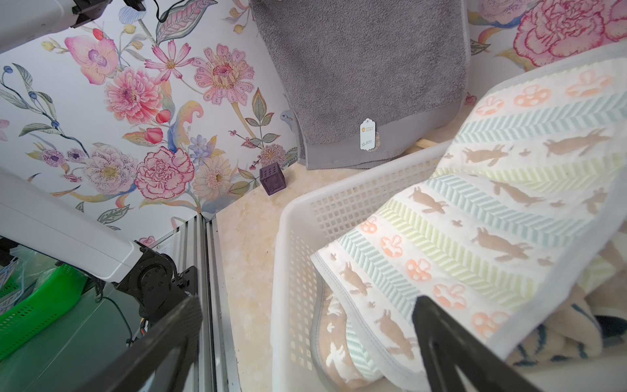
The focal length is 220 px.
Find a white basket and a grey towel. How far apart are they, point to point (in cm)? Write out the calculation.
White basket: pixel (327, 211), depth ~ 37.0 cm
Grey towel: pixel (369, 59), depth ~ 46.1 cm
Difference in the image plane ~ 30.5 cm
Depth difference = 46.1 - 37.0 = 9.1 cm
Distance = sqrt(difference in the image plane**2 + depth difference**2) = sqrt(30.5**2 + 9.1**2) = 31.8 cm
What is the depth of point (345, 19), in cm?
43.7
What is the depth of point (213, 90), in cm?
58.8
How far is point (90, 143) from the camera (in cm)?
52.3
